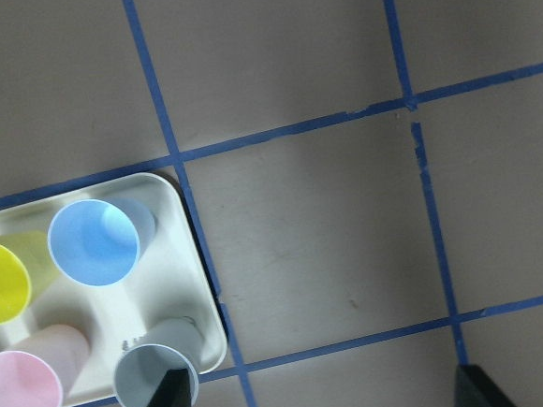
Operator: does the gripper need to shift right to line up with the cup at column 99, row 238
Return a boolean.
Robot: false
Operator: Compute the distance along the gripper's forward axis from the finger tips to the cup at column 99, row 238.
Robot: about 25.2 cm
